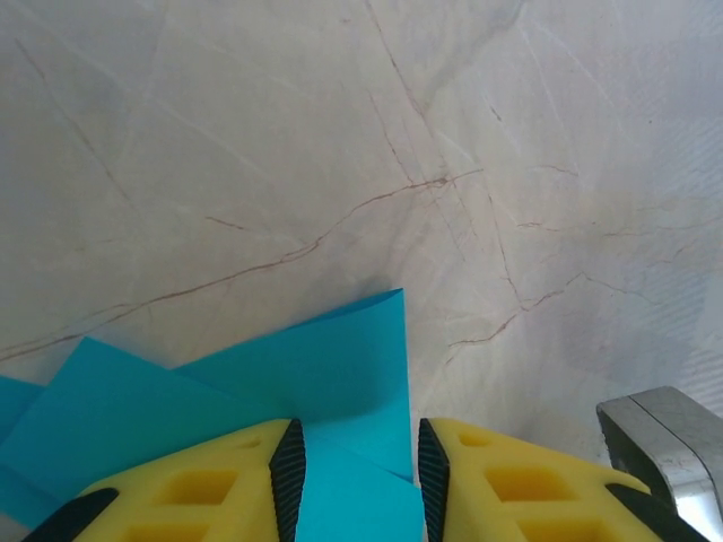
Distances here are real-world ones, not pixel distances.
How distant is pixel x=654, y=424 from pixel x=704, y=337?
approx. 22 cm
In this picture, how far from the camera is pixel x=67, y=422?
approx. 7 cm
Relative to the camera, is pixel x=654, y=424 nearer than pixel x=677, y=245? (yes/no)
yes
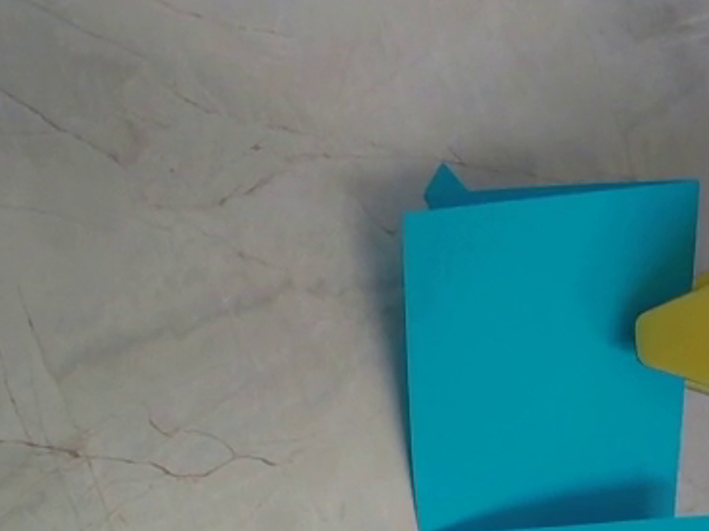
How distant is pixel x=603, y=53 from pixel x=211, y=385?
approx. 21 cm
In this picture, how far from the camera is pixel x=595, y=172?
approx. 29 cm
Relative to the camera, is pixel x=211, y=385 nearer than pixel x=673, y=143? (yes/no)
yes
